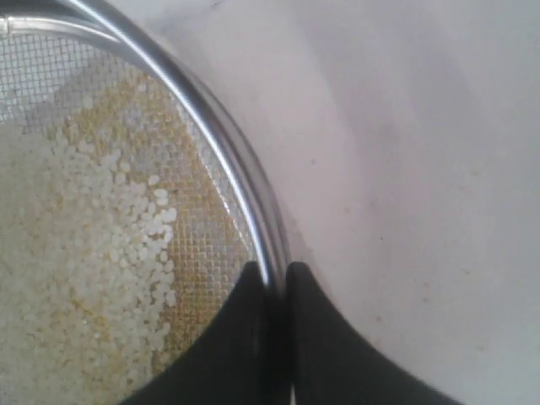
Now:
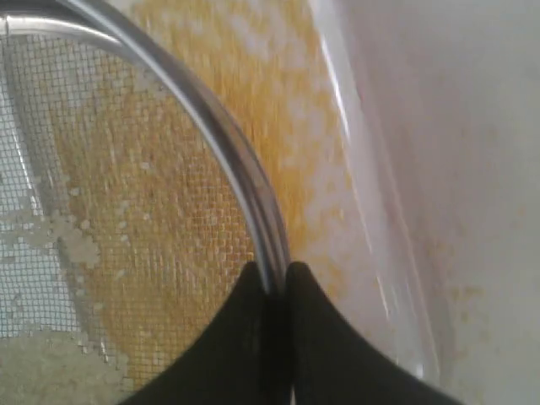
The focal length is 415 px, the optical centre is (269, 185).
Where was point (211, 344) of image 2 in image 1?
on the gripper
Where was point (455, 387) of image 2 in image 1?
out of view
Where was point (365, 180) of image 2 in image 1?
hidden
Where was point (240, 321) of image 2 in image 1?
on the gripper
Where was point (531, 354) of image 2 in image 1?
out of view
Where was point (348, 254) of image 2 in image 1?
hidden
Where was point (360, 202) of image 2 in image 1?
hidden
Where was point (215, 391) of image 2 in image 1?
on the gripper
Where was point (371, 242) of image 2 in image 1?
hidden
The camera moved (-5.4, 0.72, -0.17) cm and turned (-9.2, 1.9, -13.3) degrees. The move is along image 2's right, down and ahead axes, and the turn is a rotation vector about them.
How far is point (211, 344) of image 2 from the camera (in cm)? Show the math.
In image 1: it moves with the camera, so can't triangulate
Estimated depth ≈ 7.8 cm
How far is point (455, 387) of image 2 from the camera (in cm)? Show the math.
In image 1: out of view, so can't triangulate
Estimated depth ≈ 19.7 cm
